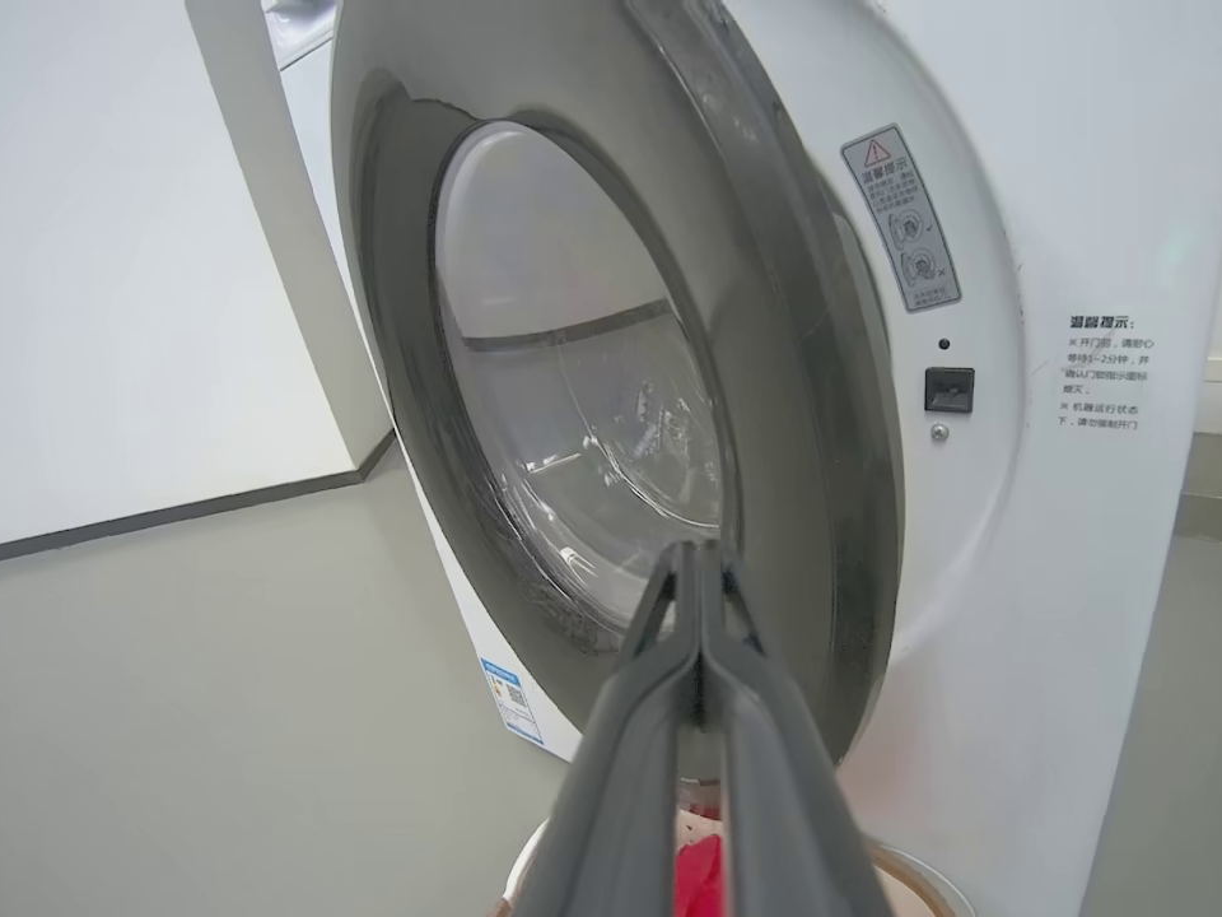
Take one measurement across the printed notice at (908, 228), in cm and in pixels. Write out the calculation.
Real size ≈ 8.3 cm
Edges: (869, 136), (940, 305)
Size in pixels = √((940 − 869)² + (305 − 136)²) = 183 px
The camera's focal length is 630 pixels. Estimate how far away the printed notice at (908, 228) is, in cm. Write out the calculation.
Depth = focal length × real size / size in pixels = 630 × 8.3 / 183 = 28.6 cm
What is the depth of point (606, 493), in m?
0.517
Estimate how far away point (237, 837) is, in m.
0.744
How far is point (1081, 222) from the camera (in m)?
0.236
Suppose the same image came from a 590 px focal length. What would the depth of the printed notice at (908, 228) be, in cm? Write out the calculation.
Depth = focal length × real size / size in pixels = 590 × 8.3 / 183 = 26.8 cm
